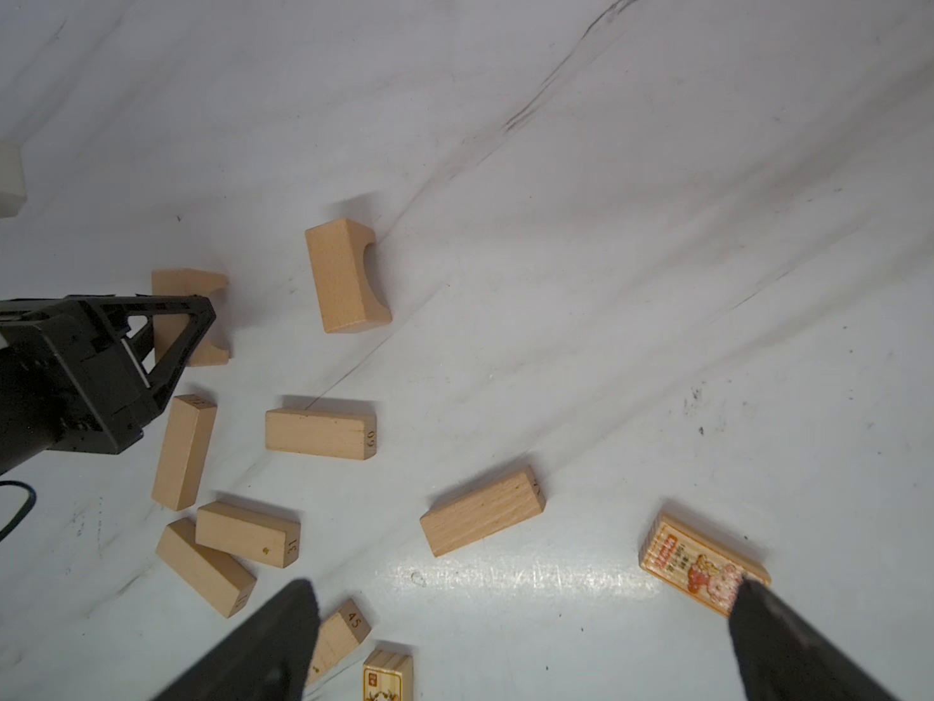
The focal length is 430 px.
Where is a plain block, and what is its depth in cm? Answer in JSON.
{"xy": [508, 501], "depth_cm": 24.9}
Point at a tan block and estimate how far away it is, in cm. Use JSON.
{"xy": [212, 573], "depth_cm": 30.3}
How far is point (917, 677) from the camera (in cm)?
21.7
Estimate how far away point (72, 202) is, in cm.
33.7
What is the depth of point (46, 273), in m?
0.347
